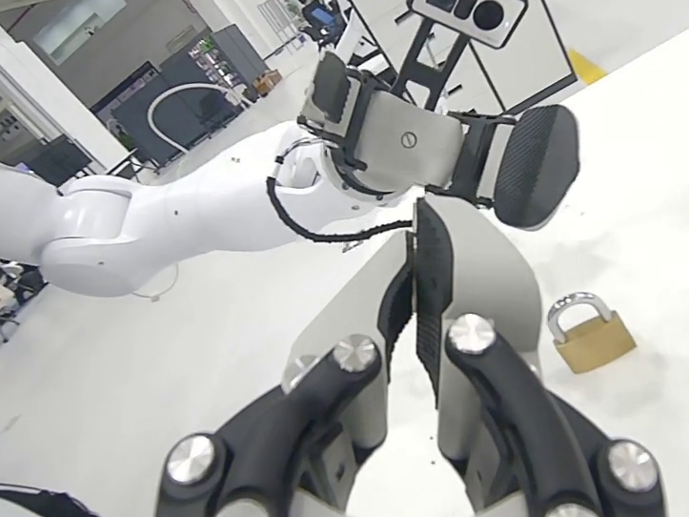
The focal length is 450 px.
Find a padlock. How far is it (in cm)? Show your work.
Location: (589, 336)
Edges: (555, 348), (615, 313)
Size in the image = sqrt((615 - 555)**2 + (348 - 313)**2) = 69 px
Real size ~ 4.3 cm
Depth = focal length * real size / size in the image = 450 * 4.3 / 69 = 28.0 cm
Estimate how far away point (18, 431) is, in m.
3.05
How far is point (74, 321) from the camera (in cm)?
416.6
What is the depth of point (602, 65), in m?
2.12
